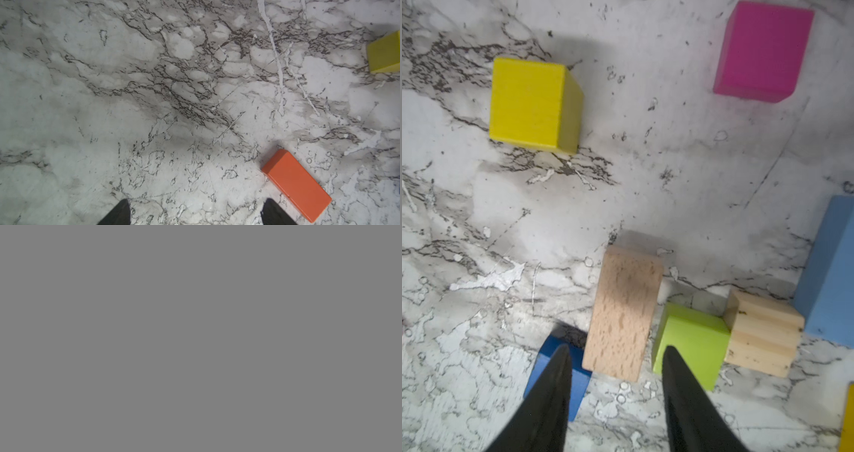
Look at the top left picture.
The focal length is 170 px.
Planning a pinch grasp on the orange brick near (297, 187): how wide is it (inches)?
1.2in

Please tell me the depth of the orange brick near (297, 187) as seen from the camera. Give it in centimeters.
15.8cm

